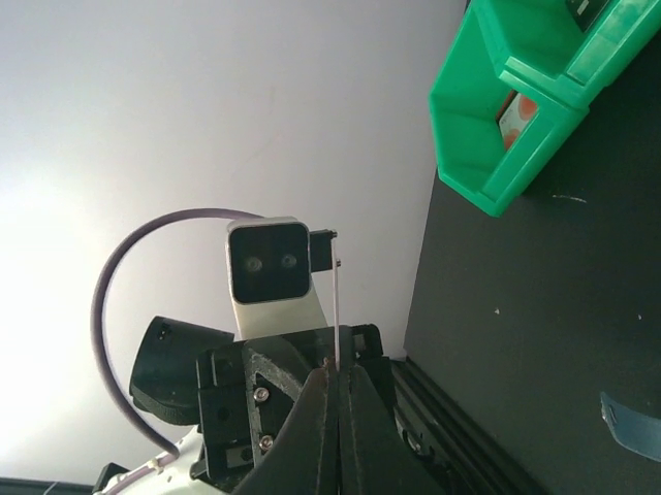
### Roughly how far is the spot at column 130, row 29 from the spot at column 308, row 219 in the actual scene? Answer in meters. Tell me briefly.
Around 0.416 metres.

### Find the distance between the spot at column 221, row 359 and the camera. Answer in meters. Tell me briefly.
0.199 metres from the camera.

### Work out whether the spot at column 308, row 219 or the spot at column 554, row 83 is the more distant one. Answer in a sentence.
The spot at column 308, row 219 lies farther out.

